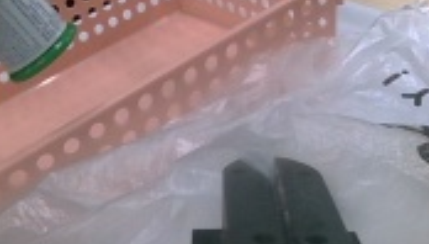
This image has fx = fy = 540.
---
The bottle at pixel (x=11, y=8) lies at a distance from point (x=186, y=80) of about 0.102m.
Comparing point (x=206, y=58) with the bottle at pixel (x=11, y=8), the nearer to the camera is the bottle at pixel (x=11, y=8).
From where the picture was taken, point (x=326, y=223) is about 0.086m away.
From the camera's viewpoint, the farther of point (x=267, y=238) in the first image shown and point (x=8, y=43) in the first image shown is point (x=8, y=43) in the first image shown.
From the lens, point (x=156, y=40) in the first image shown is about 0.483m away.
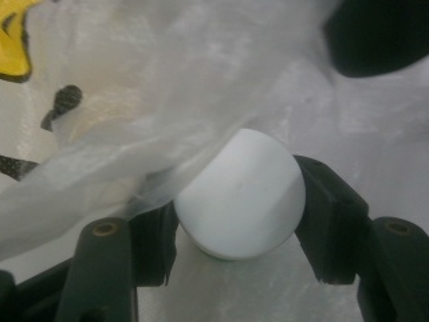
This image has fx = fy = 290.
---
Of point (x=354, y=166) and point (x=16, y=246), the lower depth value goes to point (x=16, y=246).
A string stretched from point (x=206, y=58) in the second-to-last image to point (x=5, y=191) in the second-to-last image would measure 0.123m.
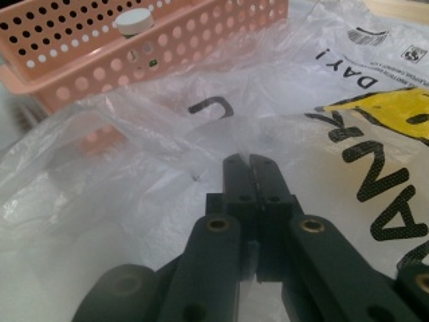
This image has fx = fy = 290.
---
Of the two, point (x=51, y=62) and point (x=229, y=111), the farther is point (x=51, y=62).
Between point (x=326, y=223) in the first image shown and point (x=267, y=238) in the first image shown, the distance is 0.010m.
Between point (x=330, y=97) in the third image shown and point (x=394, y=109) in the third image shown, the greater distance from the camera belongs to point (x=330, y=97) in the third image shown.
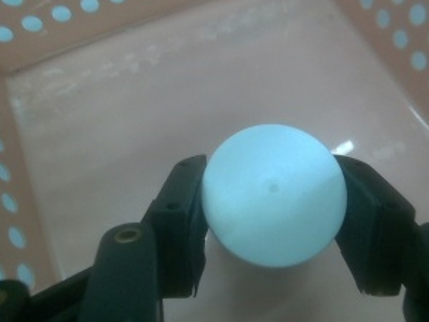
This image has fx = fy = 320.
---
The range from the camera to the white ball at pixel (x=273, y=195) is 0.074m.
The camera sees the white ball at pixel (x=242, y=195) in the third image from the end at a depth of 0.075m.
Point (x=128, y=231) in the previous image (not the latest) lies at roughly 0.209m from the camera.
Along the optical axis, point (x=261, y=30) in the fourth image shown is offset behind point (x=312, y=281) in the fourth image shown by 0.048m.
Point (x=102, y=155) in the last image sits 0.164m from the camera.
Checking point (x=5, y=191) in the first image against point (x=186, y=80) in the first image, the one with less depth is point (x=5, y=191) in the first image.
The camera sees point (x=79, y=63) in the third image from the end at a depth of 0.166m.
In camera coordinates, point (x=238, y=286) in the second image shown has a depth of 0.128m.
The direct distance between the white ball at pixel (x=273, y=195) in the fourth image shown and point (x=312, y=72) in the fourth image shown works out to 0.122m.
